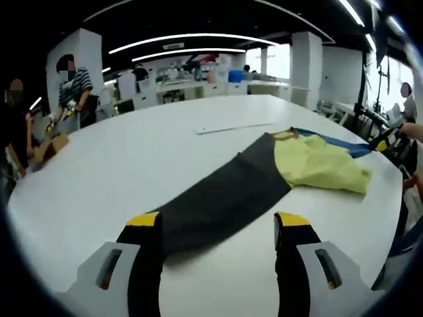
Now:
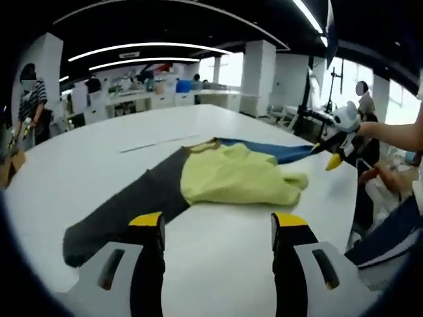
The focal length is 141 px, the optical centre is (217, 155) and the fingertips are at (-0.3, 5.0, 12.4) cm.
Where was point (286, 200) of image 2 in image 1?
[363, 189]
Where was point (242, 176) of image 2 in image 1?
[331, 164]
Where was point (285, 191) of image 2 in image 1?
[362, 181]
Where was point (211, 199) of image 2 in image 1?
[309, 184]
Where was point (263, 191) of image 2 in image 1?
[348, 179]
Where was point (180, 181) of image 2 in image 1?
[276, 165]
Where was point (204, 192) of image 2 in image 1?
[304, 176]
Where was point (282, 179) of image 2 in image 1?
[361, 171]
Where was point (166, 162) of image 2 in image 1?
[255, 146]
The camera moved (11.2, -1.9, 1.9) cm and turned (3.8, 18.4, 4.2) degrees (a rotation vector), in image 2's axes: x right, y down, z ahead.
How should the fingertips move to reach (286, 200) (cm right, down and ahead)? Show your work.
Same point in image 1: (363, 189)
Lens distortion: too large to triangulate
Depth by eye ≈ 22.9 cm
Right of the camera ≈ 12.9 cm
Down from the camera ≈ 8.4 cm
Offset = (right, down, depth) - fingertips = (12.9, 8.4, 22.9) - (-0.3, 5.0, 12.4) = (13.2, 3.4, 10.5) cm
Between the fingers? no
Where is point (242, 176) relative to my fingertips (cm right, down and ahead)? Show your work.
Same point in image 1: (331, 164)
Lens distortion: too large to triangulate
Depth by eye ≈ 25.4 cm
Right of the camera ≈ 4.6 cm
Down from the camera ≈ 3.9 cm
Offset = (right, down, depth) - fingertips = (4.6, 3.9, 25.4) - (-0.3, 5.0, 12.4) = (4.9, -1.1, 13.0) cm
Between the fingers? no
